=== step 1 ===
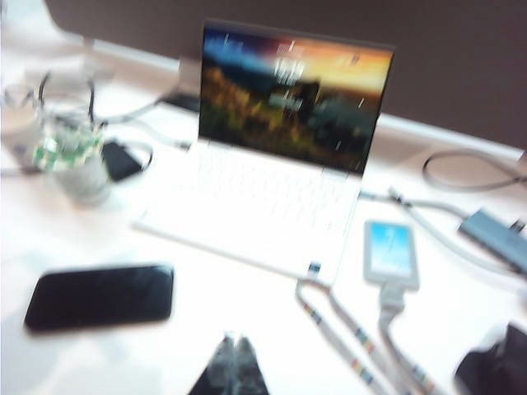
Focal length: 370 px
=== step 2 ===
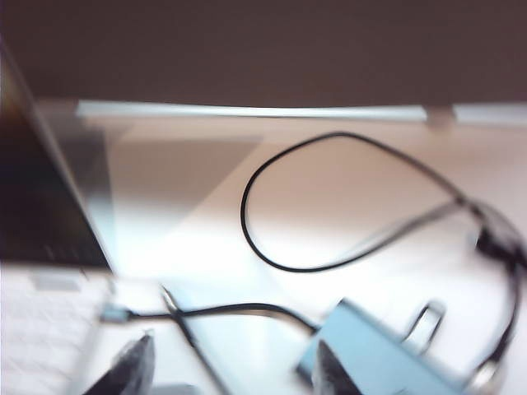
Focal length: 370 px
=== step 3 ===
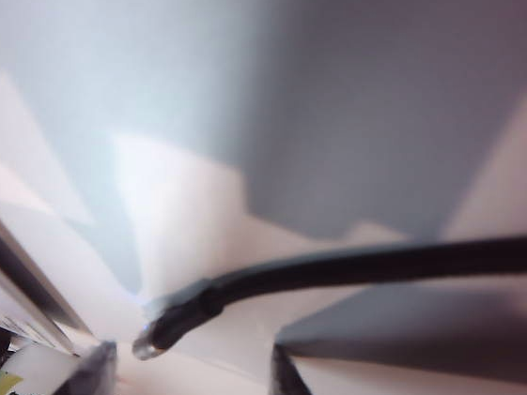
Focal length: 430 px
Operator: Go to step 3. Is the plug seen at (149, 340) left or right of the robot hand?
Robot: left
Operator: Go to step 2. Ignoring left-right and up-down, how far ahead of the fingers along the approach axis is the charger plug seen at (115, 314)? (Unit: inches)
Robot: 4.8 inches
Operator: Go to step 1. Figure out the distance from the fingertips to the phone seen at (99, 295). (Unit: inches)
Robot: 16.2 inches
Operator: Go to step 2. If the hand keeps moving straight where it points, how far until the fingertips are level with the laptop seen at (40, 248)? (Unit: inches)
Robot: 6.3 inches
